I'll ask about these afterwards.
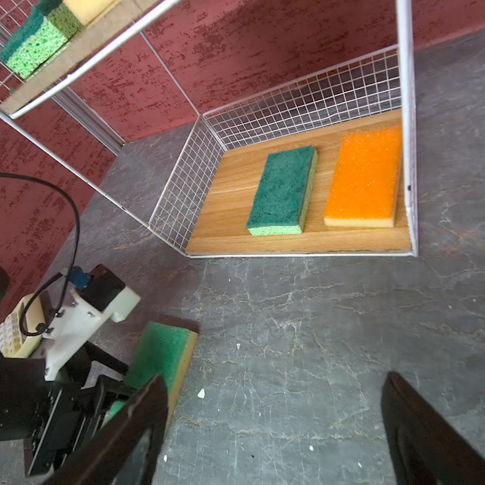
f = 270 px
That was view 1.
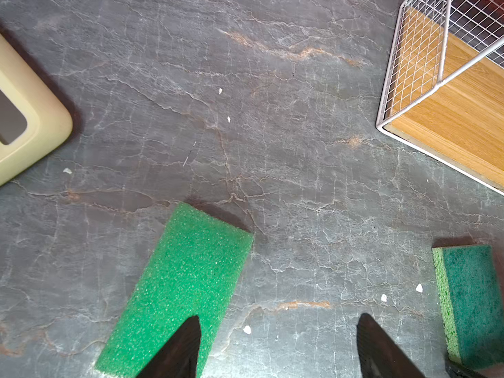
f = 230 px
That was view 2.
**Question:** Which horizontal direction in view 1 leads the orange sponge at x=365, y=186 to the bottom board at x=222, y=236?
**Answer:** left

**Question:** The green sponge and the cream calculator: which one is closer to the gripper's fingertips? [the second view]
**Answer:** the green sponge

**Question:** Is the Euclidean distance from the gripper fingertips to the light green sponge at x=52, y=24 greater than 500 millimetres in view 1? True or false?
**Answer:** false

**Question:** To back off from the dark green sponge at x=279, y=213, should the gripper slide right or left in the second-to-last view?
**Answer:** left

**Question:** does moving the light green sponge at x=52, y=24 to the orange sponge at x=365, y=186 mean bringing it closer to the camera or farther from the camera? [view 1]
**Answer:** farther

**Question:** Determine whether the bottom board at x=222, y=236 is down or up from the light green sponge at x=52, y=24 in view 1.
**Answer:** down

